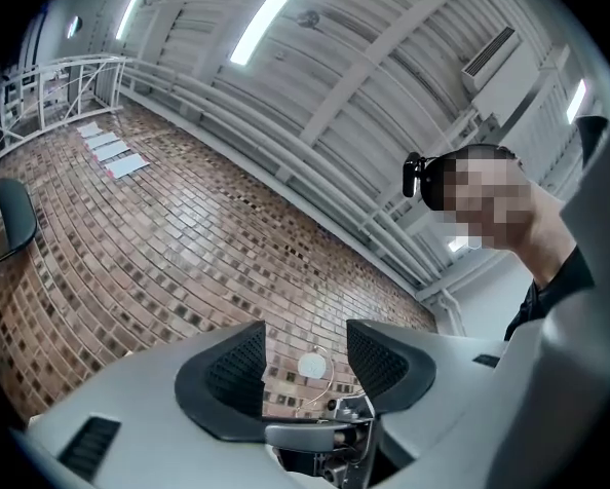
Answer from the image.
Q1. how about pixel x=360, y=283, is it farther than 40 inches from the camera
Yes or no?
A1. yes

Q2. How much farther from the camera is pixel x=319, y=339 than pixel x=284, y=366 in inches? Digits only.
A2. 7.9

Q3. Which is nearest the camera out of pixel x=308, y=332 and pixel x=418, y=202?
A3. pixel x=308, y=332

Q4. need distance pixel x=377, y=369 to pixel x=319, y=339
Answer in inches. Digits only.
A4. 37.0

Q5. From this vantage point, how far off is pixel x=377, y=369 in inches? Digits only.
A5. 2.9

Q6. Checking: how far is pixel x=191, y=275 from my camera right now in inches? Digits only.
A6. 25.8

